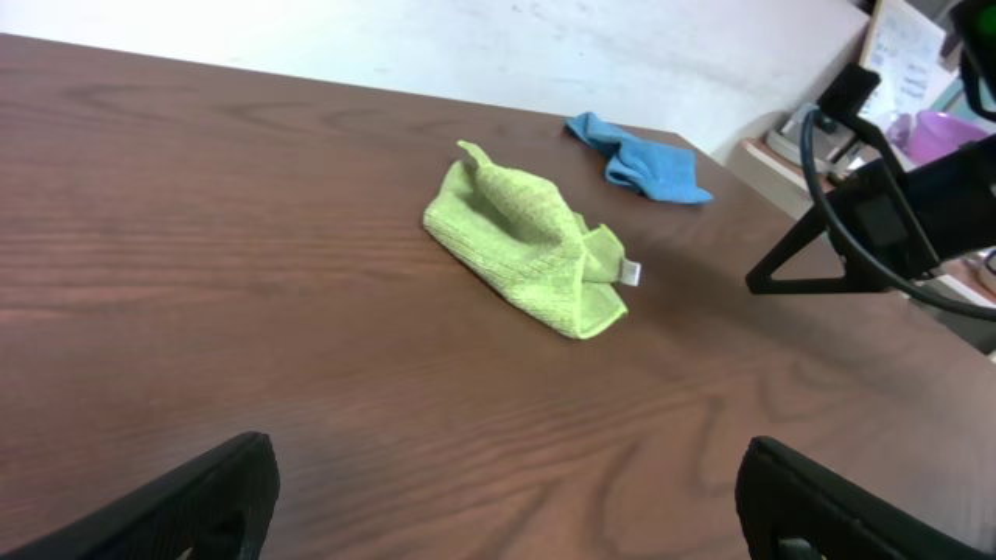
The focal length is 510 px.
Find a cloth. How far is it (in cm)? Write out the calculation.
Pixel: (500, 218)
Endpoints: (492, 287), (563, 201)
Size in the image = √((563 − 492)² + (287 − 201)²) = 112 px
Real size ≈ 9.1 cm
Distance from the camera = focal length × real size ÷ size in the image = 510 × 9.1 ÷ 112 = 41.4 cm
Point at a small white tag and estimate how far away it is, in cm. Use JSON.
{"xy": [631, 266], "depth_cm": 45.2}
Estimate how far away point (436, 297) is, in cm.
37.7
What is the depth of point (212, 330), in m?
0.283
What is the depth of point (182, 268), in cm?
30.9
